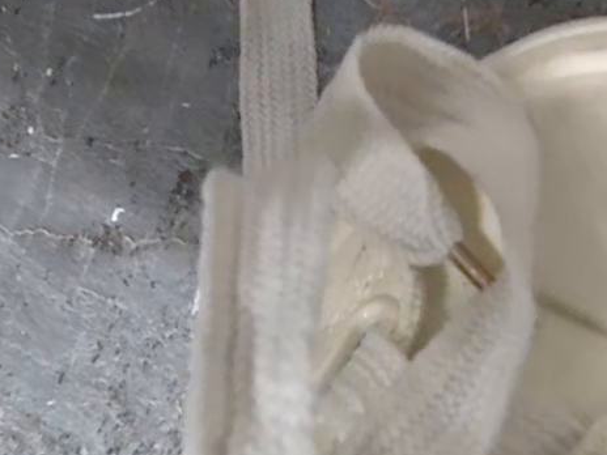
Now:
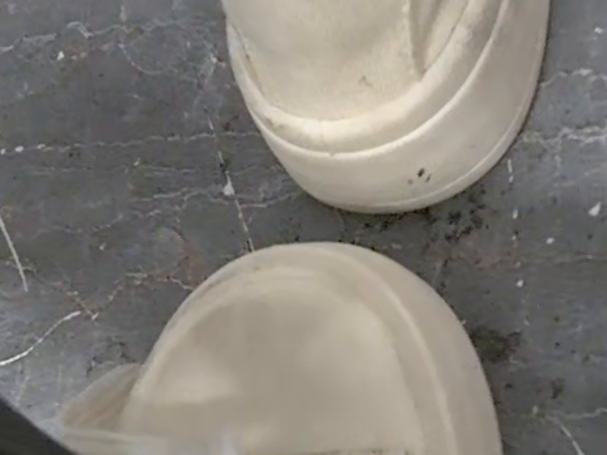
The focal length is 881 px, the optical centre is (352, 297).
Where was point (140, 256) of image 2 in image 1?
out of view
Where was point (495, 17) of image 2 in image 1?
out of view
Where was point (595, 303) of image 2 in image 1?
out of view
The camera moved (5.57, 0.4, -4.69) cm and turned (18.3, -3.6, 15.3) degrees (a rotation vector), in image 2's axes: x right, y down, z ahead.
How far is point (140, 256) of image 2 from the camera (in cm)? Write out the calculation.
Same point in image 1: out of view, so can't triangulate
Depth by eye ~ 26.9 cm
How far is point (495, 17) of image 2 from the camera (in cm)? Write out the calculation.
Same point in image 1: out of view, so can't triangulate
Depth by eye ~ 20.4 cm
